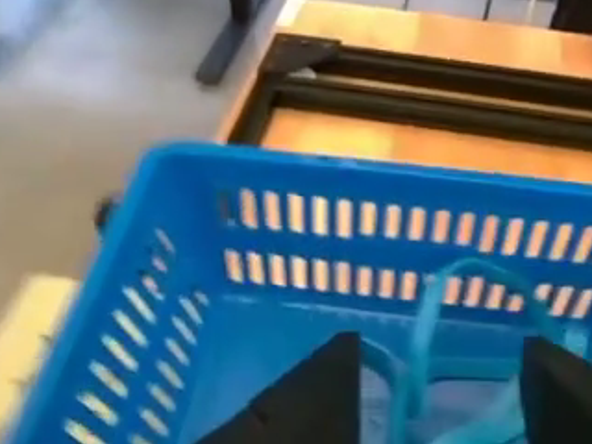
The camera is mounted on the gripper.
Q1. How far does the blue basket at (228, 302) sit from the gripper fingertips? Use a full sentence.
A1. From the end effector fingertips to the blue basket at (228, 302) it is 0.091 m.

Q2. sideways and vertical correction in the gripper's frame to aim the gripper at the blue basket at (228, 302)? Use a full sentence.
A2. In the gripper's frame, pointing the fingers straight at the blue basket at (228, 302) calls for a shift of 0.056 m to the left and 0.021 m down.

